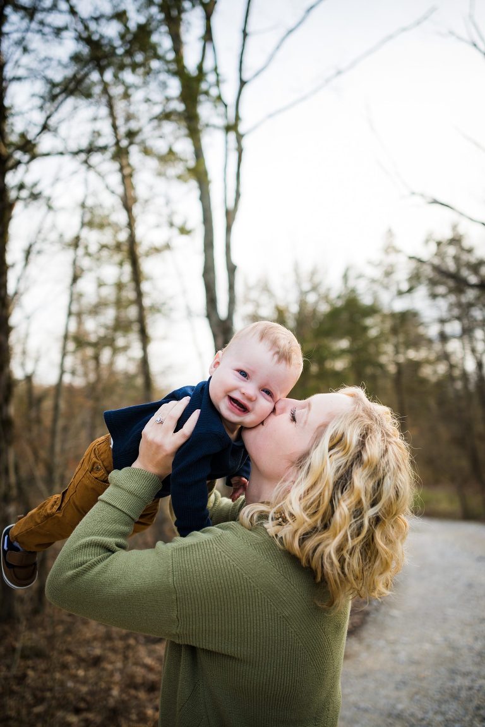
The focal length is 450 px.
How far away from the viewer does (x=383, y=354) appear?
57.5 ft

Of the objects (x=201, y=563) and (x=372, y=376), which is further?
(x=372, y=376)

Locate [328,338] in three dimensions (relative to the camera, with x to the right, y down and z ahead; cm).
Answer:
(258, -76, 1344)

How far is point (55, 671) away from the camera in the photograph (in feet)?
15.1

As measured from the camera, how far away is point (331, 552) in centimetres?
136

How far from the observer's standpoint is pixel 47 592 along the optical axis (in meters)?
1.33

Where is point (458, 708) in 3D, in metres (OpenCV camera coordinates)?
(2.08, 3.32, 4.29)

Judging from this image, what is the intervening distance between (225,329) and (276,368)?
2.64 meters

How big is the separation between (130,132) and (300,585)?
414 centimetres

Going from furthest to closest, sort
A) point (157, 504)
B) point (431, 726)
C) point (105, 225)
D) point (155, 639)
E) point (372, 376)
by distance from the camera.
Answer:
1. point (372, 376)
2. point (105, 225)
3. point (155, 639)
4. point (431, 726)
5. point (157, 504)

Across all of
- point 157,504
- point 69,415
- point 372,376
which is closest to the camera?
point 157,504

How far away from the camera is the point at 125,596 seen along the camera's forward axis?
127cm

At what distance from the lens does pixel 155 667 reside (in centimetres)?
500

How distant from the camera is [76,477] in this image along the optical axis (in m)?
2.01

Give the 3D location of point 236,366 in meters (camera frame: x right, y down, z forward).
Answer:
(-0.03, 0.01, 2.09)

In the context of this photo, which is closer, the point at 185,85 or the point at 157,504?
the point at 157,504

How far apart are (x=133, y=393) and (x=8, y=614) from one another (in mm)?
8202

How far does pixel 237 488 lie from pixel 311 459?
76 cm

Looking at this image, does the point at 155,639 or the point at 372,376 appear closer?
the point at 155,639

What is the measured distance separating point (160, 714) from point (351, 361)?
49.1 ft

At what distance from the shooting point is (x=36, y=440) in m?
8.63

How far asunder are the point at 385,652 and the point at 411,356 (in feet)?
49.8

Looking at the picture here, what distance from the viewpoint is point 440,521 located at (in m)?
16.7
